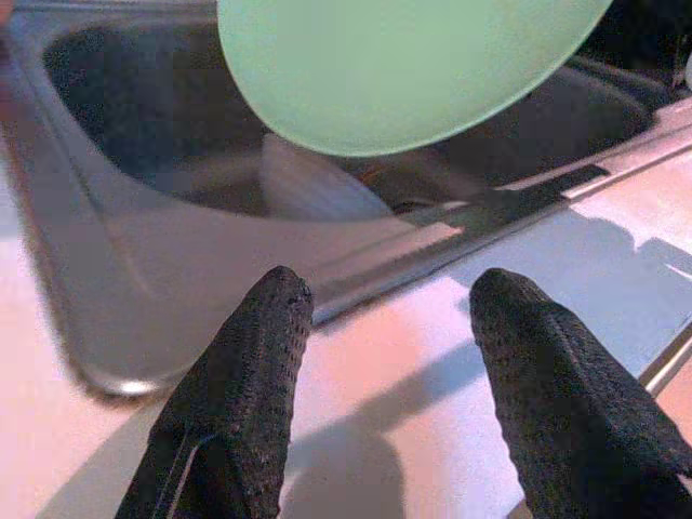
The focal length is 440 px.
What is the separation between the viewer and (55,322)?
0.388ft

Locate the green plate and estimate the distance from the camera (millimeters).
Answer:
[400, 65], 224 millimeters

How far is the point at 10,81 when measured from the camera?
0.803ft

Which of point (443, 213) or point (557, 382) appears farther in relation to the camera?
point (443, 213)

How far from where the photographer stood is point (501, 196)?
0.213 metres

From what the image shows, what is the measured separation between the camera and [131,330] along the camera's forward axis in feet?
0.387

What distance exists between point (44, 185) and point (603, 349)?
19.1 centimetres

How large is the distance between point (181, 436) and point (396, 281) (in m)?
0.102

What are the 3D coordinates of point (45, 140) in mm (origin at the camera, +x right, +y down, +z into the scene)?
(-139, -56, 198)

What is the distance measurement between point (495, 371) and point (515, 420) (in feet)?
0.039

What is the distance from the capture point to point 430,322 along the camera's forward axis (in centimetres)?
14.5

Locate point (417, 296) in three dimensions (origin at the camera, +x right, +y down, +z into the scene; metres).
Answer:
(0.024, 0.013, 0.154)

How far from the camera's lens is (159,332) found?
0.119 m

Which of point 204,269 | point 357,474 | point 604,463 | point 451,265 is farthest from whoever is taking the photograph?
point 451,265

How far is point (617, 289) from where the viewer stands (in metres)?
0.179

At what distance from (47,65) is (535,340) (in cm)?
35.5

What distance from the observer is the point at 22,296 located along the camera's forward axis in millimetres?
126

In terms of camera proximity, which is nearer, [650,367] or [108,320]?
[108,320]
